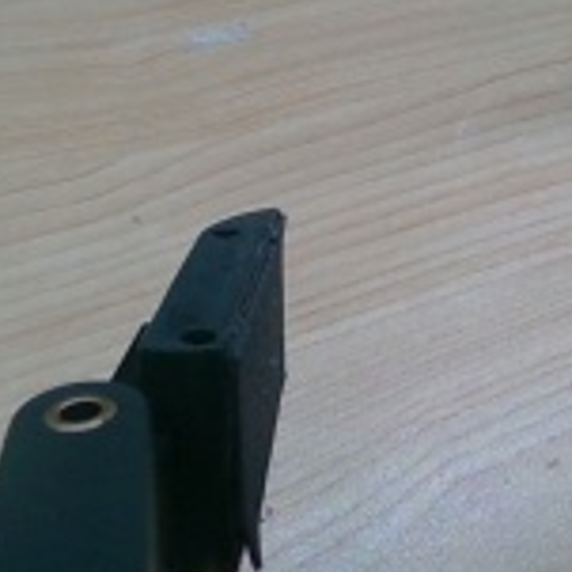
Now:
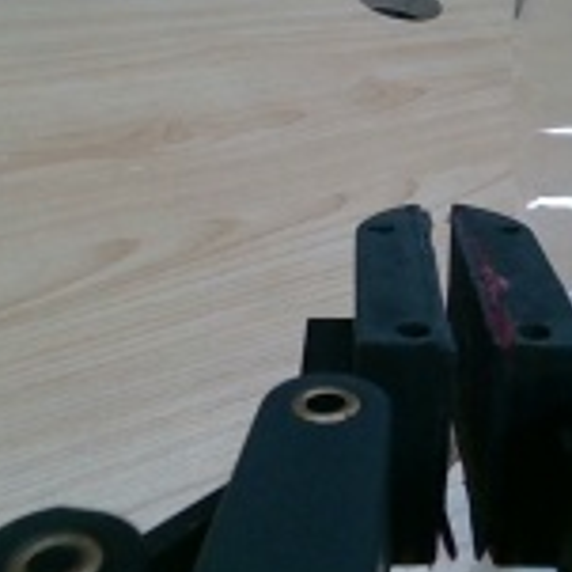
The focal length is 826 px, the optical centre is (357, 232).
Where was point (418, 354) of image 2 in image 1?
on the gripper
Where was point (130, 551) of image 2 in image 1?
on the gripper
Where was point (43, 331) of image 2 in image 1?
out of view
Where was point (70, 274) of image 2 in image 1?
out of view
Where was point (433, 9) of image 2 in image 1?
out of view
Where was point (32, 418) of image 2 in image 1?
[412, 32]
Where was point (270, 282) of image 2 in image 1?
out of view
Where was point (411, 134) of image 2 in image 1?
out of view
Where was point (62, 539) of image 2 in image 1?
on the gripper
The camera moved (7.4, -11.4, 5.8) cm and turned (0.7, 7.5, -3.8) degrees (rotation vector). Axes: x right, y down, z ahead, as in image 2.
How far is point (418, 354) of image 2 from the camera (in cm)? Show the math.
Same point in image 1: it moves with the camera, so can't triangulate
Depth by eye ≈ 7.8 cm
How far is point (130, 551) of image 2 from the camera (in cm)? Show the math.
Same point in image 1: it moves with the camera, so can't triangulate
Depth by eye ≈ 5.6 cm
